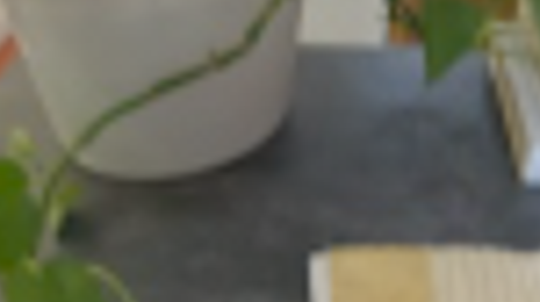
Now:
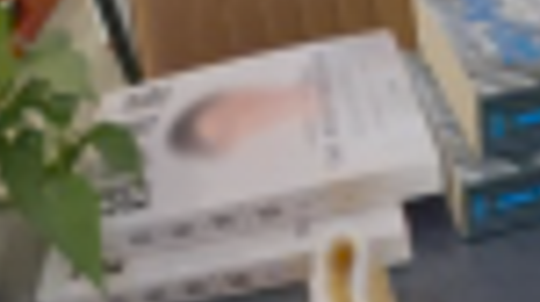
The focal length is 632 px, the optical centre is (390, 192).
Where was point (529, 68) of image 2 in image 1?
out of view
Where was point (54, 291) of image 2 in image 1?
out of view
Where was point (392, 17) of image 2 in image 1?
out of view
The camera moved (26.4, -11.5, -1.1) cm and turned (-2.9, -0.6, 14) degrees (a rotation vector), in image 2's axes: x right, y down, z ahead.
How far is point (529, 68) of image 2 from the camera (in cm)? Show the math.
Match in image 1: out of view, so can't triangulate
Depth ~ 30.5 cm
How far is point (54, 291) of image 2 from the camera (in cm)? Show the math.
Match in image 1: out of view, so can't triangulate
Depth ~ 31.8 cm
